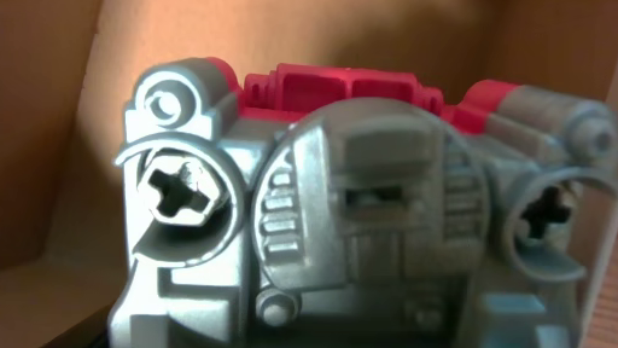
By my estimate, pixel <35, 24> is 148 millimetres from the camera.
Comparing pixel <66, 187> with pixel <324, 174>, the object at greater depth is pixel <66, 187>.
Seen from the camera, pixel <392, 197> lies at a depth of 61 millimetres.
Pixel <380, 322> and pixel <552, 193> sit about 36 millimetres from each other.
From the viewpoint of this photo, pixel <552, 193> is 64 millimetres away.
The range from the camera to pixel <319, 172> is 61 millimetres.
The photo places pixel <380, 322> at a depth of 69 millimetres.
